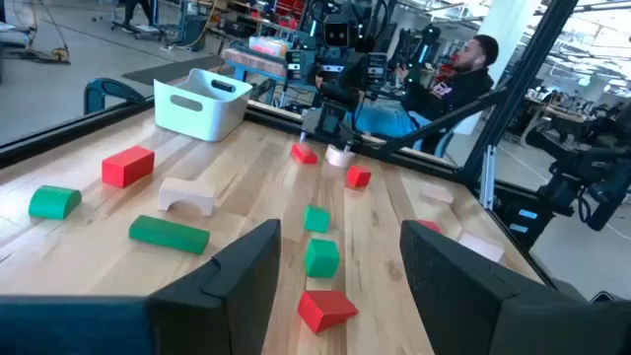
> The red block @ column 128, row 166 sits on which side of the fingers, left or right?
Left.
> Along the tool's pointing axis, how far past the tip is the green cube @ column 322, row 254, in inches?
8.0 in.
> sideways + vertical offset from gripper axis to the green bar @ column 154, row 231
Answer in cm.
17.8 cm to the left, then 10.4 cm down.
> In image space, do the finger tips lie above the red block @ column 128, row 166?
No.
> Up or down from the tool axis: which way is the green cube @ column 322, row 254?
Down.
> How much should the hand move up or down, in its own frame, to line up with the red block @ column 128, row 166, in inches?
2.4 in down.
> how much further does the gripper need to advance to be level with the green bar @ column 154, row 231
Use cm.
19.0 cm.
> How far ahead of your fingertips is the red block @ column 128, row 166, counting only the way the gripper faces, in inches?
10.9 in.
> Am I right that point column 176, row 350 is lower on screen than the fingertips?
Yes.
